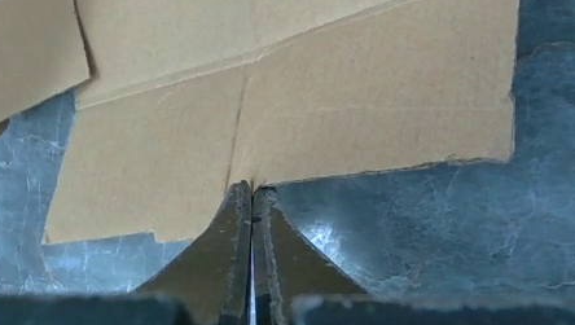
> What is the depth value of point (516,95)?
Estimated at 155 millimetres.
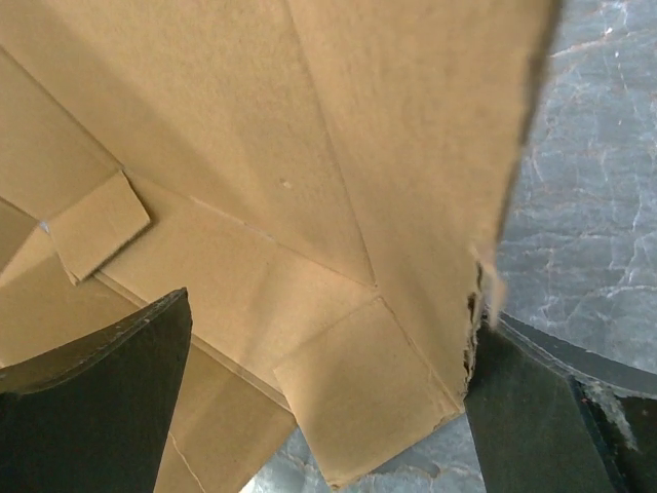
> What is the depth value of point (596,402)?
Estimated at 68 millimetres.
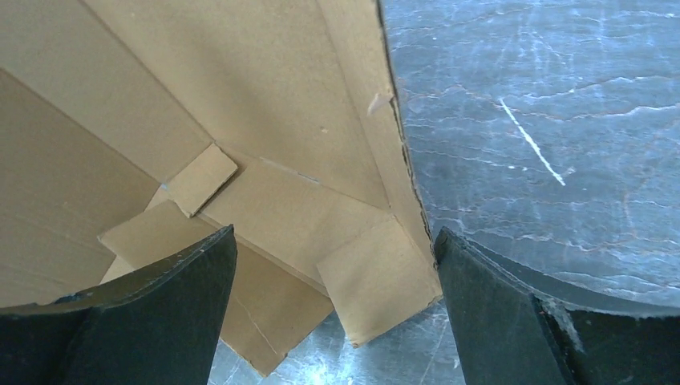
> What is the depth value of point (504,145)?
Estimated at 208 millimetres.
